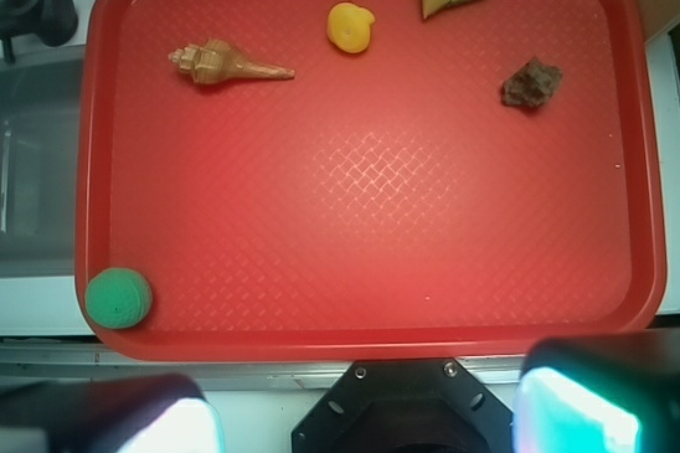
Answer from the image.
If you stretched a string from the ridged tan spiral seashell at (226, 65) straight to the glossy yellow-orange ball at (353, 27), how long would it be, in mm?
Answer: 93 mm
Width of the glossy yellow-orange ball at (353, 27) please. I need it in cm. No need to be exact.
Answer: 3 cm
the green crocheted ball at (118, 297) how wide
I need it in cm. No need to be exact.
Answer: 4 cm
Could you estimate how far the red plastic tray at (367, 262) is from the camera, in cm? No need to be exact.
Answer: 29 cm
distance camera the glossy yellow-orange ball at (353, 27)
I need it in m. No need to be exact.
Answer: 0.28 m
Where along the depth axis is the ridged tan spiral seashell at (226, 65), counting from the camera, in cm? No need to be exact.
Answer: 28 cm
